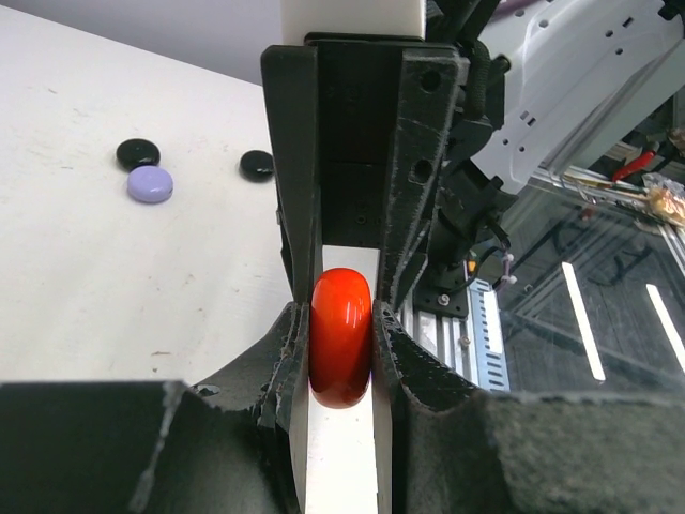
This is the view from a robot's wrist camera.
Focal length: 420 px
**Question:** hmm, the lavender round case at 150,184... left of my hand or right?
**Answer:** left

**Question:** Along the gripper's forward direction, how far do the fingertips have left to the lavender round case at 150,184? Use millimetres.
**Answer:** 288

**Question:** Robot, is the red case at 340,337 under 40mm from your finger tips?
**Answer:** Yes.

